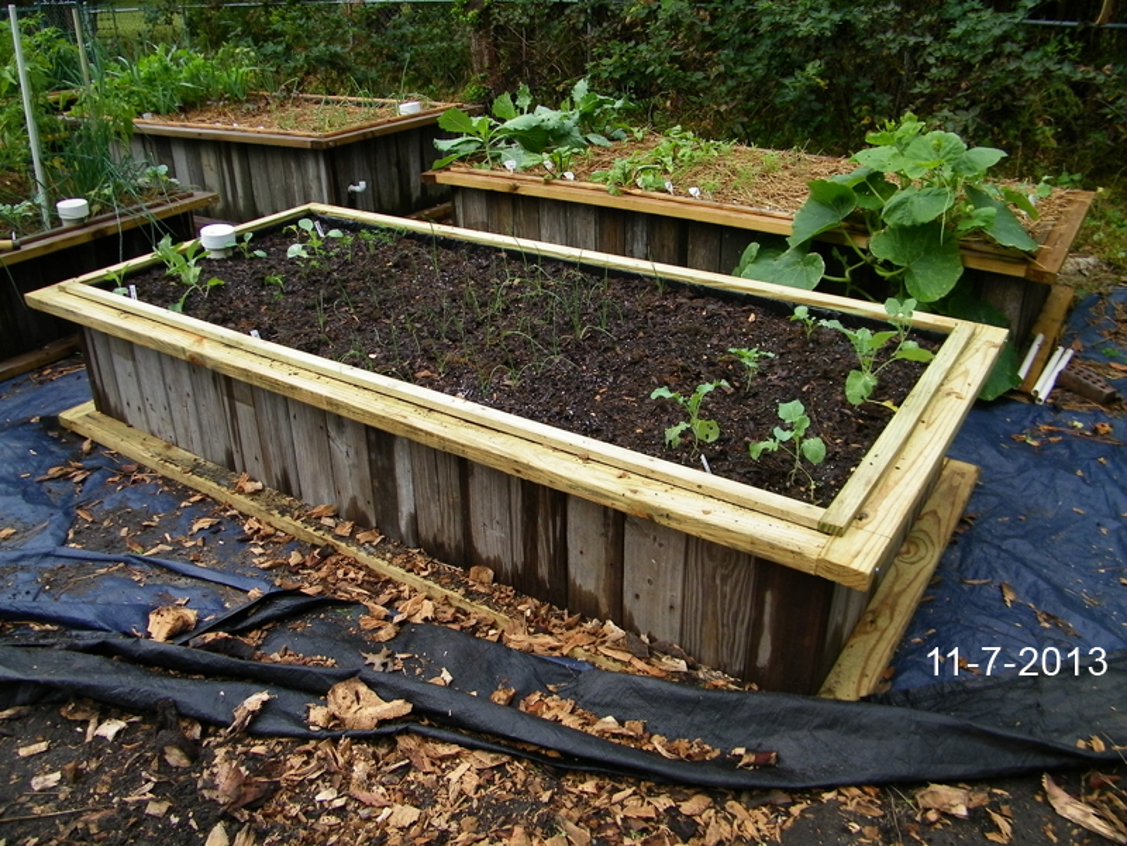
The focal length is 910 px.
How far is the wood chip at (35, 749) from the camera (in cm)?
183.4
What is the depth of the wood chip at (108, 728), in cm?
173.9
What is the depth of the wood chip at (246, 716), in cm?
175.1
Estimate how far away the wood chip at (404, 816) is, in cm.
163.8
